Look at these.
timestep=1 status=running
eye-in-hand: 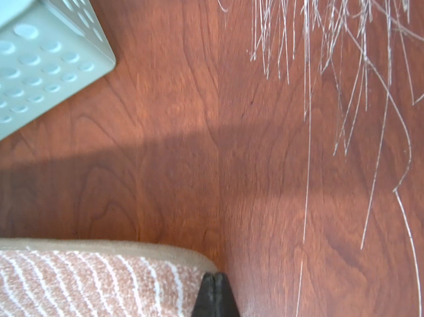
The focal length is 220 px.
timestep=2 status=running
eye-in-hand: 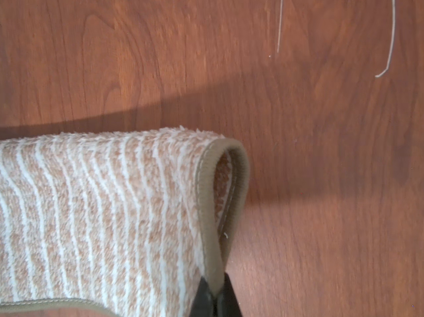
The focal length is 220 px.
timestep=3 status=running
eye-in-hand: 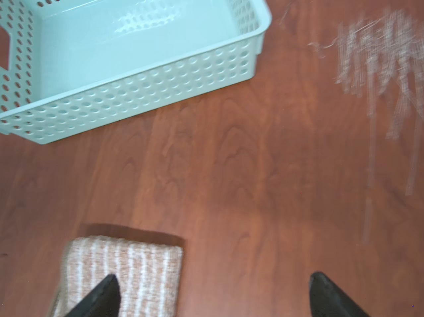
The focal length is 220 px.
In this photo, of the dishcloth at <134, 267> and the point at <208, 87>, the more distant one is the point at <208, 87>.
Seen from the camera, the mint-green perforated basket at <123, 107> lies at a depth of 11 inches.
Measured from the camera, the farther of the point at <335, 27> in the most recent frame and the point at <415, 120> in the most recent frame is the point at <335, 27> in the most recent frame.
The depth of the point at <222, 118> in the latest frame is 12 inches.
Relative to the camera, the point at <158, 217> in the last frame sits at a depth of 11 inches.
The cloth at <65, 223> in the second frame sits 6 inches from the camera.
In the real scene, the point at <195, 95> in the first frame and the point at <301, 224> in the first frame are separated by 5 inches, point to point.
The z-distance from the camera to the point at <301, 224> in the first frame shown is 6 inches.
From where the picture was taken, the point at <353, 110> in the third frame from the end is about 6 inches away.
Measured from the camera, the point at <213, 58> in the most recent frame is 10 inches away.
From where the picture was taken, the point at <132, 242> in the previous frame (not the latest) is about 5 inches away.
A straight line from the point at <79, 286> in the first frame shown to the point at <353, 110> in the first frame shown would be 8 inches long.
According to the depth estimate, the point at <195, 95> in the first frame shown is 7 inches from the camera.
